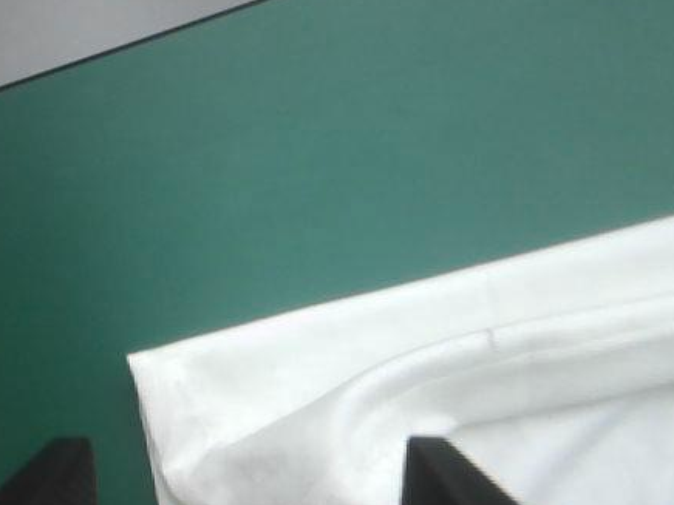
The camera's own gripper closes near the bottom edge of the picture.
Only counting the approach direction, the white cloth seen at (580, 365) is forward of the fingertip plane by 14.4 centimetres.
The side offset from the fingertips to the white cloth works out to 11.9 centimetres right.
